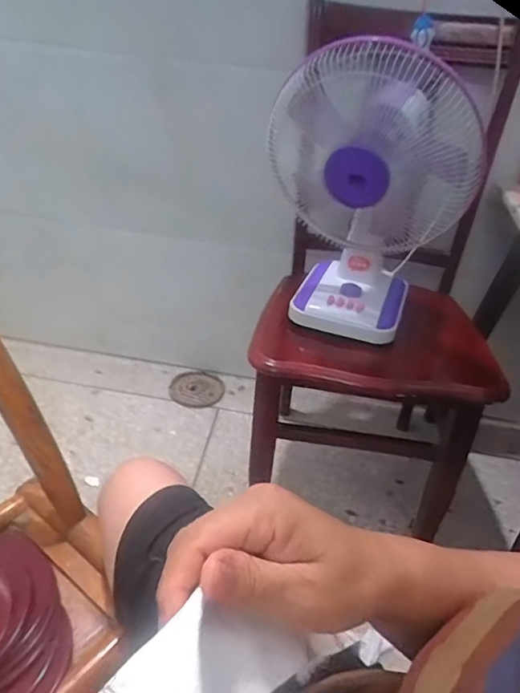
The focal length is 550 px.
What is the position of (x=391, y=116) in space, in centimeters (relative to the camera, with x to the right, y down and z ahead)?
(18.3, -32.1, 76.9)

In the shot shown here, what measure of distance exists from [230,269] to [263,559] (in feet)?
4.199

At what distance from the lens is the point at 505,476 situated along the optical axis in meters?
1.351

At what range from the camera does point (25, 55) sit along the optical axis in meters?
1.301

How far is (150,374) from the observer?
1.560m

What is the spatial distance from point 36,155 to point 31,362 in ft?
1.844

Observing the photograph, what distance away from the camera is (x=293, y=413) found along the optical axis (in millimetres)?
1505

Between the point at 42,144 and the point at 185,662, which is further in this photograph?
the point at 42,144

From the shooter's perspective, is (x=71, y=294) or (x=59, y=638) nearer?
(x=59, y=638)

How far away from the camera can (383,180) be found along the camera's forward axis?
2.698 ft

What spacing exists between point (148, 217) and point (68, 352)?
0.470 m

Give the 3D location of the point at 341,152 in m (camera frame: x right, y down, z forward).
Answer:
(0.119, -0.283, 0.803)

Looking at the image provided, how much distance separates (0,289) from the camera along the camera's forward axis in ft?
5.466

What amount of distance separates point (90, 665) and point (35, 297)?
1.310 meters

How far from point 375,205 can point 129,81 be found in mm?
729

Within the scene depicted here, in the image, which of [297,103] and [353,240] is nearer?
[297,103]

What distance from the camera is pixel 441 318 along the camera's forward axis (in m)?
1.042

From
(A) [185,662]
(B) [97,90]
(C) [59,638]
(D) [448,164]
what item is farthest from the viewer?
(B) [97,90]

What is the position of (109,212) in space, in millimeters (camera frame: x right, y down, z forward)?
(-411, -367, 1506)

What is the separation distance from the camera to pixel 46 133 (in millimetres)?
1410

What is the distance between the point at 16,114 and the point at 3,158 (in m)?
0.130

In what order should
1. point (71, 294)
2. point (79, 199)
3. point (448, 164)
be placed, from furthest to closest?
point (71, 294) → point (79, 199) → point (448, 164)

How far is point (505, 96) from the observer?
0.914 meters
